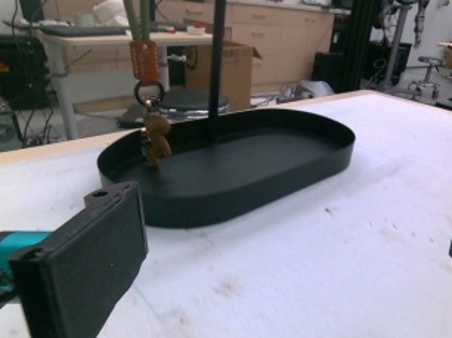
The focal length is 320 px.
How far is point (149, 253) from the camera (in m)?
0.229
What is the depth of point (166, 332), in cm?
17.5
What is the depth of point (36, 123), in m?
2.054
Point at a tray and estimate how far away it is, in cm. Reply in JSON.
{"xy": [251, 155], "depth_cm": 38.8}
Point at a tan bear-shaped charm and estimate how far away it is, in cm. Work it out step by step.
Location: (155, 129)
Edge pixels: (156, 114), (156, 166)
Span in pixels = 166 - 114 = 52 px
Physical span ≈ 5.5 cm
Distance = focal length · physical span / span in pixels = 320 · 5.5 / 52 = 33.8 cm
